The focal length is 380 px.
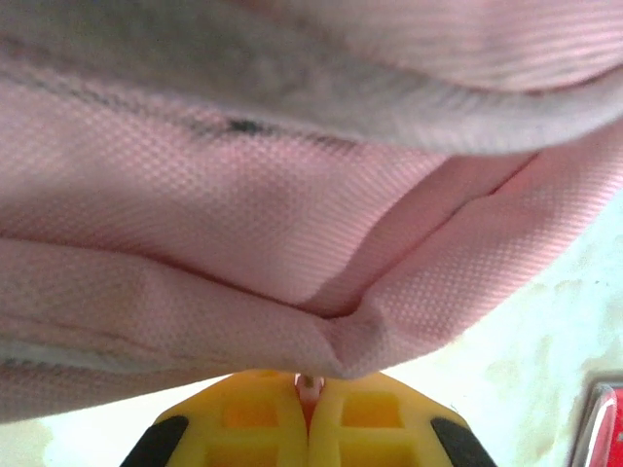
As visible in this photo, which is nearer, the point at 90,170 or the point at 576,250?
the point at 90,170

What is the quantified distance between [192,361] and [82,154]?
36mm

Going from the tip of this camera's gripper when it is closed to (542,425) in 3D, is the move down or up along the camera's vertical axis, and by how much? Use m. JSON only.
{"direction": "down", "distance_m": 0.056}

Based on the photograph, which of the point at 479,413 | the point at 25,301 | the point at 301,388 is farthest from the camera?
the point at 479,413

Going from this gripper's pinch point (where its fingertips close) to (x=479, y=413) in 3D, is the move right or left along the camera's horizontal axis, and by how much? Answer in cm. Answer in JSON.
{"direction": "right", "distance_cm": 7.4}

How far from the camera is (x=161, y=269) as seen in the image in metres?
0.063

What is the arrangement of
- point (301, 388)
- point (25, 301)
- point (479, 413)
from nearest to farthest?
1. point (25, 301)
2. point (301, 388)
3. point (479, 413)

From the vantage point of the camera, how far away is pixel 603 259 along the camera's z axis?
17.7cm

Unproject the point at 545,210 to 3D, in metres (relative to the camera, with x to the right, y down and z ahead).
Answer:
(0.041, -0.004, 0.064)

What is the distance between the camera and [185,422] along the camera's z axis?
0.205 feet

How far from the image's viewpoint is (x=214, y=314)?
0.206 ft

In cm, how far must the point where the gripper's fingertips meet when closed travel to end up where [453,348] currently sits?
8.2

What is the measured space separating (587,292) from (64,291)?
208 mm

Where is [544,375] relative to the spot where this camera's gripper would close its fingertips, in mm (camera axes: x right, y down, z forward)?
(110, 30, 82)

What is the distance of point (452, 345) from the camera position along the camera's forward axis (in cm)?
15.1

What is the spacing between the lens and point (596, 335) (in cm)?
18.5

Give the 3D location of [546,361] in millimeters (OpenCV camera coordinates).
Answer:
(111, 57, 174)

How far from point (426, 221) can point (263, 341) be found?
0.124ft

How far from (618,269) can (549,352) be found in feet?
0.180

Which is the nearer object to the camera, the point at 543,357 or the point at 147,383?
the point at 147,383

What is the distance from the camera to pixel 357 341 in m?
0.065

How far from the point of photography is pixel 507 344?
16.3 centimetres

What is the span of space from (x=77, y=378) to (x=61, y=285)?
16 millimetres

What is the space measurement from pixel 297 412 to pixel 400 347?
21 mm

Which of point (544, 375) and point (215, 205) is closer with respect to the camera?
point (215, 205)

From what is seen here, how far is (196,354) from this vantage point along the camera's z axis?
0.199 ft

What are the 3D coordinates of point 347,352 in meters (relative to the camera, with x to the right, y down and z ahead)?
(0.007, 0.020, 0.065)
